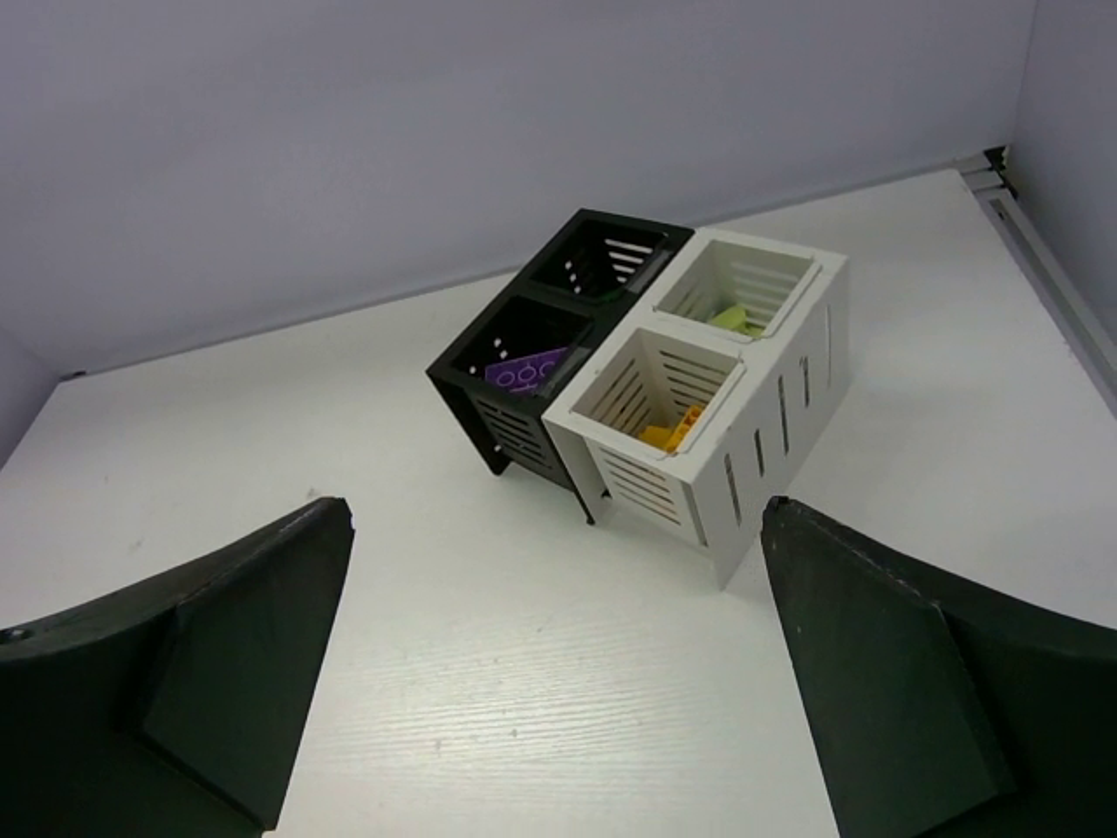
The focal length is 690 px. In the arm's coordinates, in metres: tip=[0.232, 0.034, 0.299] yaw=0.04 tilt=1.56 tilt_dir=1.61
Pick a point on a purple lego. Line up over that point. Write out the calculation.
Purple lego: pixel (520, 374)
Spot straight below the gripper: (731, 804)
Error right in the picture ~ -0.093 m
Error up in the picture ~ 0.258 m
Picture right, in the arm's axes = (cos(yaw), sin(yaw)) = (cos(0.04), sin(0.04)) = (0.999, 0.040)
Picture up, in the arm's axes = (-sin(yaw), cos(yaw)) = (-0.040, 0.999)
Move = error right * picture right + error up * picture up = -0.093 * (0.999, 0.040) + 0.258 * (-0.040, 0.999) = (-0.103, 0.254) m
Goal = tip + move = (0.232, 0.034) + (-0.103, 0.254) = (0.129, 0.288) m
Distance to move = sqrt((-0.103)**2 + 0.254**2) = 0.274 m
Already lined up (within 0.02 m)? 0.274 >= 0.02, so no
